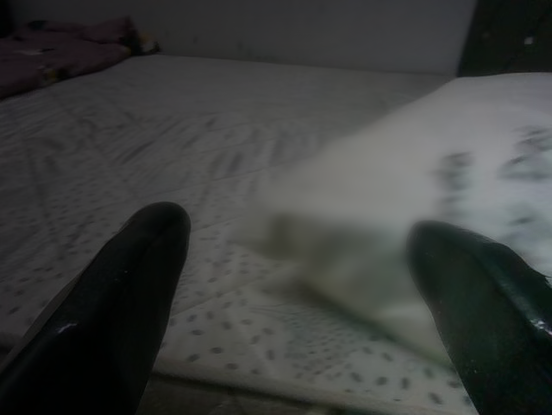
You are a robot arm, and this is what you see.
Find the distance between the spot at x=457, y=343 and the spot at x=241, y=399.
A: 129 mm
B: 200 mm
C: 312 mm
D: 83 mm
B

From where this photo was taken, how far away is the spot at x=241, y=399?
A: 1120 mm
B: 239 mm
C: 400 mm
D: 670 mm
B

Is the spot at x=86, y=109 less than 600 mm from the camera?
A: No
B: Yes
A

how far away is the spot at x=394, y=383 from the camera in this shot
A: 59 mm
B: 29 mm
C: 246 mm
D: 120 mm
C

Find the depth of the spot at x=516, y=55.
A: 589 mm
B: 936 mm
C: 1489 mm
B

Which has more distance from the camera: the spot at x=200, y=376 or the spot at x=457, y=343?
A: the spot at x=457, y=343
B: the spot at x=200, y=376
B

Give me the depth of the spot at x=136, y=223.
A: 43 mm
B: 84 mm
B

